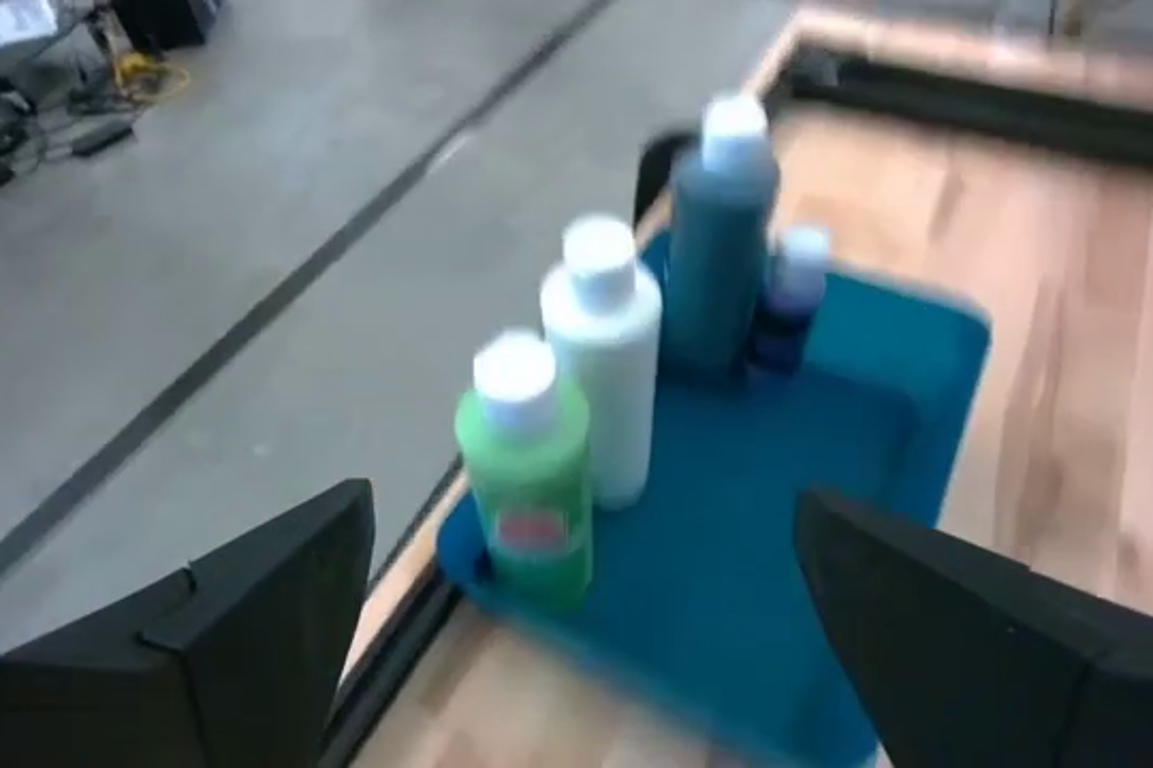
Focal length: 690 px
<question>The cap seen at (513, 361) — real length?</question>
<answer>1.4 inches</answer>
<question>How far back from the lens is the small bottle seen at (727, 171)?</question>
<answer>12.3 inches</answer>
<question>Do you know how wide the cap seen at (513, 361) is?</question>
<answer>1.0 inches</answer>
<question>Can the hand, opened 0.9 inches, get around the small bottle seen at (727, 171)? Return a boolean.</question>
<answer>false</answer>
